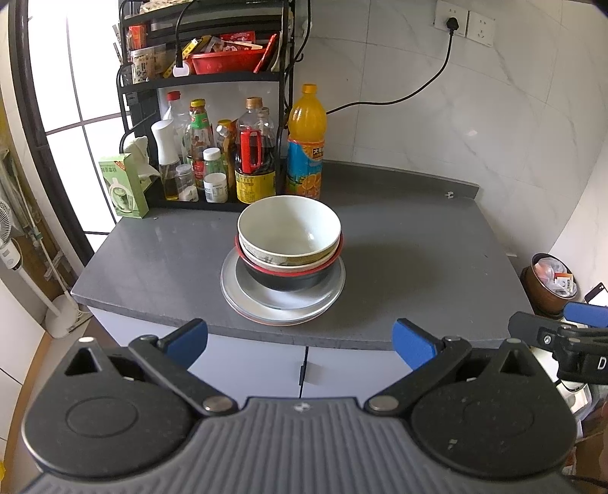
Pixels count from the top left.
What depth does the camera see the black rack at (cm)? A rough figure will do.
The camera is 48 cm from the black rack.
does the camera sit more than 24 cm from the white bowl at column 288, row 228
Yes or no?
Yes
